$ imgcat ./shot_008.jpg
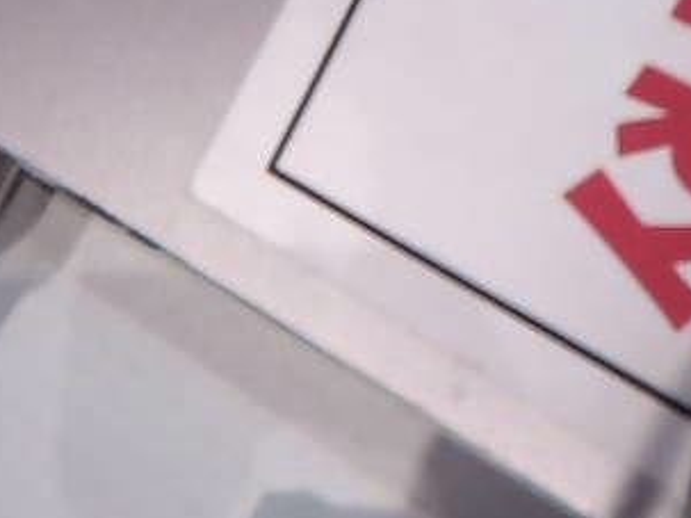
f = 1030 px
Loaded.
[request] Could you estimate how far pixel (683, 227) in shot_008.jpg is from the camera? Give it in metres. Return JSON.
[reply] {"result_m": 0.097}
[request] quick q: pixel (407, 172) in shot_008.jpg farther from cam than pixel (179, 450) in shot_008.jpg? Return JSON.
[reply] {"result": false}
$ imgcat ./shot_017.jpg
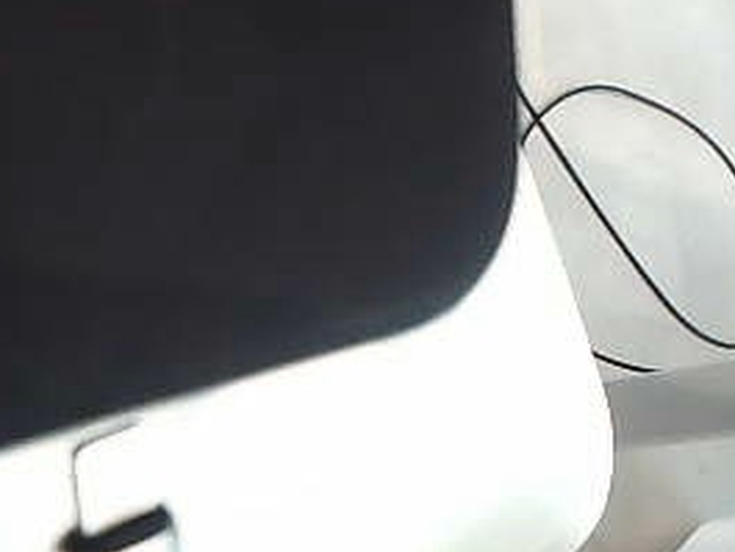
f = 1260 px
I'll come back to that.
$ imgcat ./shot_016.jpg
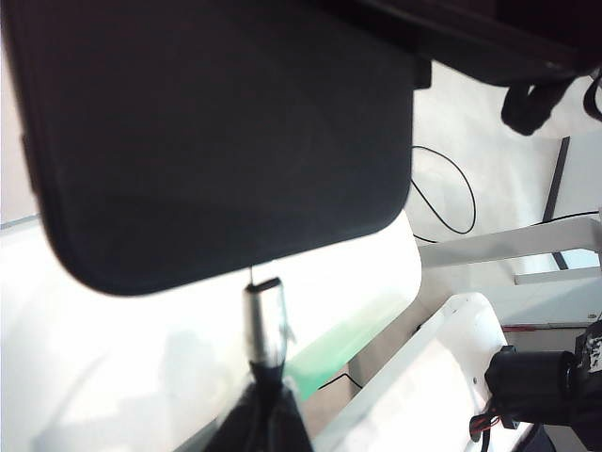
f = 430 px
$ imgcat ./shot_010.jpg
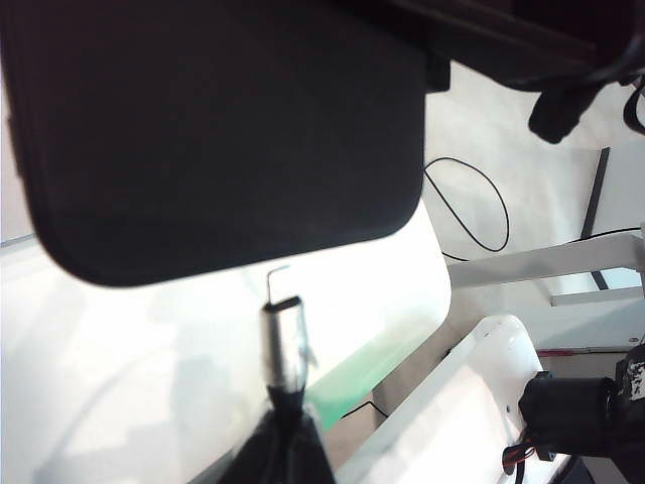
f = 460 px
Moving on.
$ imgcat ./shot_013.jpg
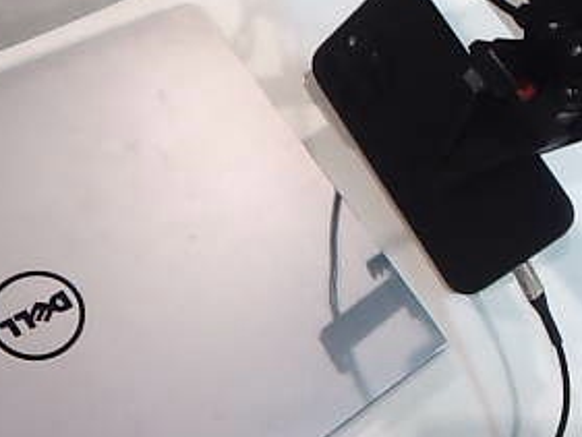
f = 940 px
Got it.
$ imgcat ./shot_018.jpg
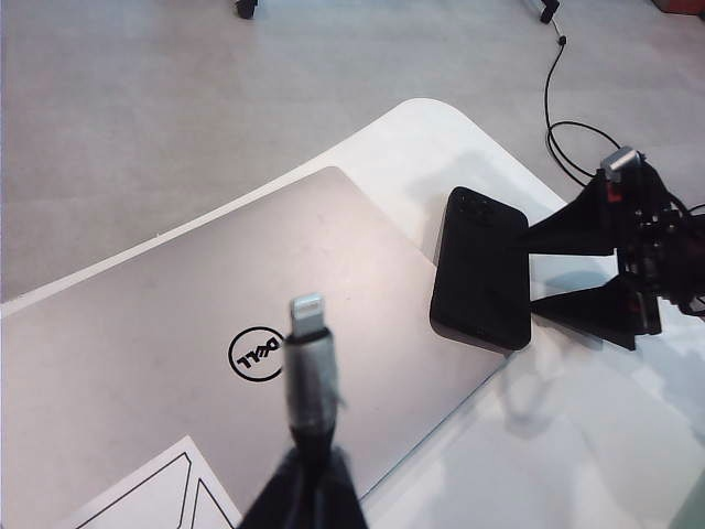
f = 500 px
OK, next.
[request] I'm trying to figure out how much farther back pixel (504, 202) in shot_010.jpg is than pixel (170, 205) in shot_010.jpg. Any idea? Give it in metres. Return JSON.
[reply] {"result_m": 1.960}
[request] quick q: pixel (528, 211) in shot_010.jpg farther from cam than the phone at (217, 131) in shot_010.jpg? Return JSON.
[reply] {"result": true}
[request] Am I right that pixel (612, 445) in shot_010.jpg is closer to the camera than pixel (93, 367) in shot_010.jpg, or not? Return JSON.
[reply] {"result": false}
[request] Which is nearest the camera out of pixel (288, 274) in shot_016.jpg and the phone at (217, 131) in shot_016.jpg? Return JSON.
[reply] {"result": "phone at (217, 131) in shot_016.jpg"}
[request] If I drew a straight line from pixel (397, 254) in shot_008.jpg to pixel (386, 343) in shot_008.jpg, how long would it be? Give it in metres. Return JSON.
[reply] {"result_m": 0.010}
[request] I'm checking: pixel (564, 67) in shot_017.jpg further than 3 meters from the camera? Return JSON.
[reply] {"result": false}
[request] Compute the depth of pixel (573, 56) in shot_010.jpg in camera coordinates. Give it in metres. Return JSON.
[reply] {"result_m": 0.100}
